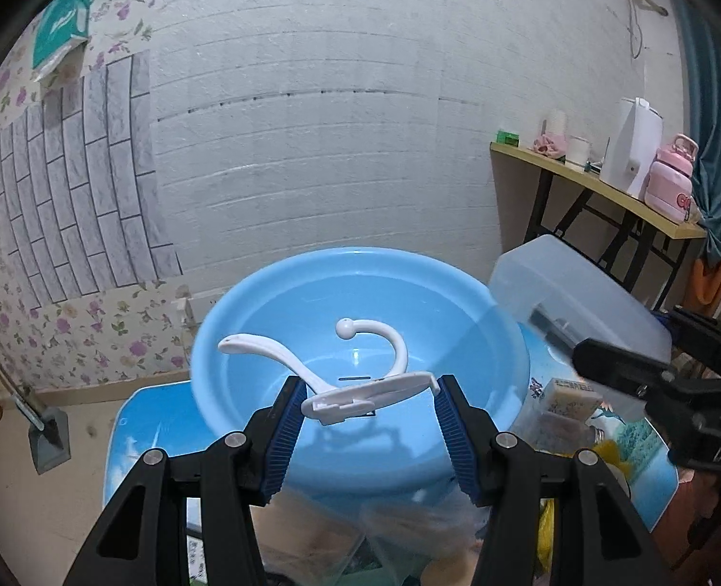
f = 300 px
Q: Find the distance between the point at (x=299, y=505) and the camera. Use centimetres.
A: 16.9 centimetres
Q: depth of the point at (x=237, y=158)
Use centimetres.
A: 57.5 centimetres
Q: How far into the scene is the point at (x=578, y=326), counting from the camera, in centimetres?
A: 10.7 centimetres
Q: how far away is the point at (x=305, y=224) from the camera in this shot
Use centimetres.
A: 72.2 centimetres
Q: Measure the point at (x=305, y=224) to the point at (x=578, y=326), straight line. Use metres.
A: 0.686 metres
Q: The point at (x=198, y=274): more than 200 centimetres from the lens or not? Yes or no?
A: No
